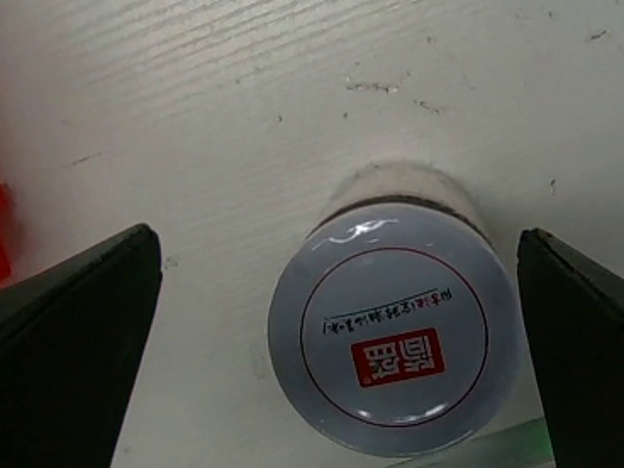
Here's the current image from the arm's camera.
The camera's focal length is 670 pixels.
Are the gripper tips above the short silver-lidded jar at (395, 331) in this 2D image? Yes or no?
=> yes
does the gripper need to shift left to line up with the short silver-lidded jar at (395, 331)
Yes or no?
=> no
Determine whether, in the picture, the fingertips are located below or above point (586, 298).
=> above
